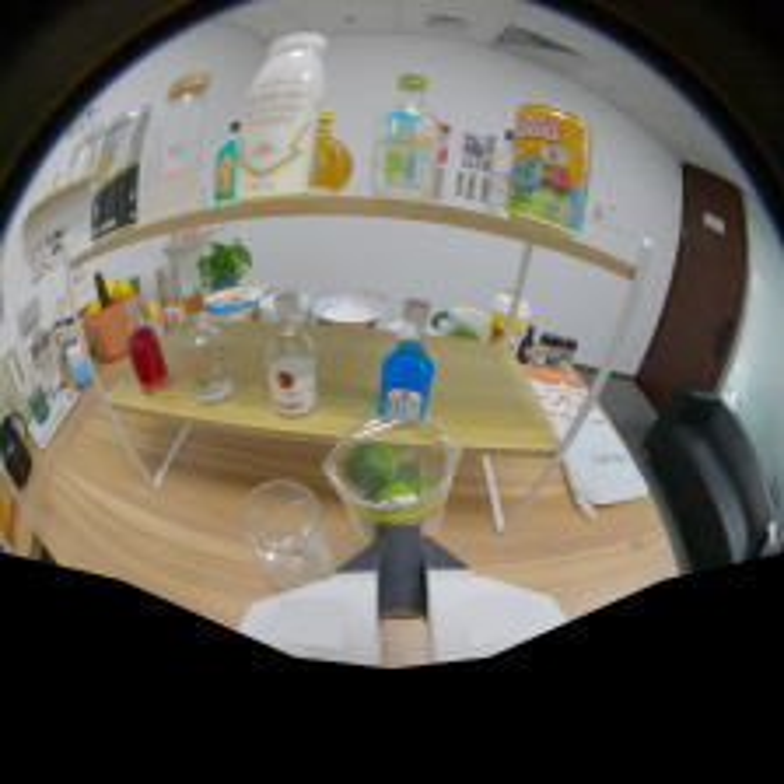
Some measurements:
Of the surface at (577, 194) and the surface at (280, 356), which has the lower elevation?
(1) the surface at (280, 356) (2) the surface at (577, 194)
(1) the surface at (280, 356)
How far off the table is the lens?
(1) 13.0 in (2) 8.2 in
(1) 13.0 in
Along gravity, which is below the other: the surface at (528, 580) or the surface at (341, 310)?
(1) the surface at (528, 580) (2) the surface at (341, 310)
(1) the surface at (528, 580)
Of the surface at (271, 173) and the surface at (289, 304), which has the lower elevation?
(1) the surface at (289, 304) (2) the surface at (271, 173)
(1) the surface at (289, 304)
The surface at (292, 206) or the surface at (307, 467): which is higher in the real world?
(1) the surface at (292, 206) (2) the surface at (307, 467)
(1) the surface at (292, 206)
